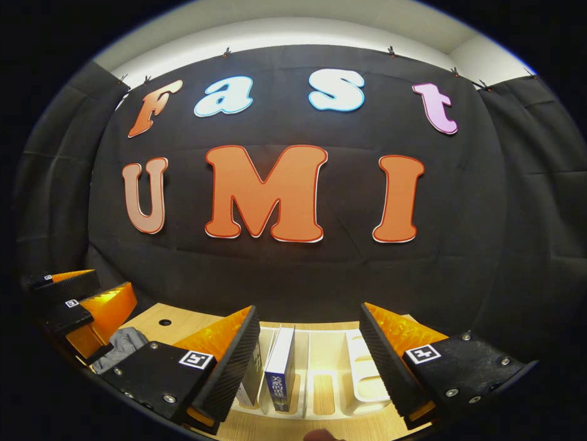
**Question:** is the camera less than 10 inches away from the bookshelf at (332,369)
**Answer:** No.

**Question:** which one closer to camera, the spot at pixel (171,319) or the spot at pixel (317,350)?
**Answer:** The spot at pixel (317,350).

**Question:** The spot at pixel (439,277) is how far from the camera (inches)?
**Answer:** About 22.7 inches.

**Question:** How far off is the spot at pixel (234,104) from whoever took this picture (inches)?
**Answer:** About 21.1 inches.

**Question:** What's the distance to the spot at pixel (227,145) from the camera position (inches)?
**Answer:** About 21.3 inches.

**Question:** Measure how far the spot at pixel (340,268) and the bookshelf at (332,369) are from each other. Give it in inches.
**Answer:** About 13.7 inches.

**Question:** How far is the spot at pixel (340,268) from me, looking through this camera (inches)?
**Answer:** About 22.9 inches.

